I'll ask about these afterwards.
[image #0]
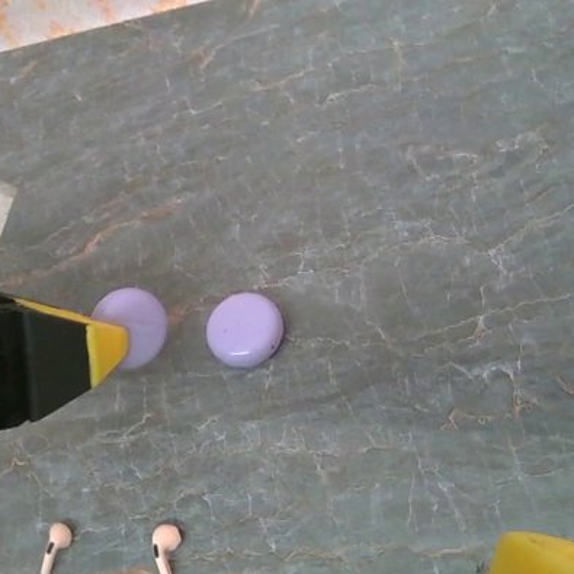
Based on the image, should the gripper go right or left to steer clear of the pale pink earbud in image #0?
right

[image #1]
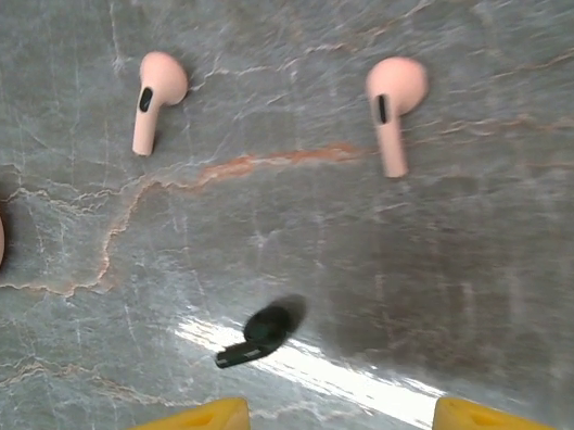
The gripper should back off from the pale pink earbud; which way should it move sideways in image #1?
left

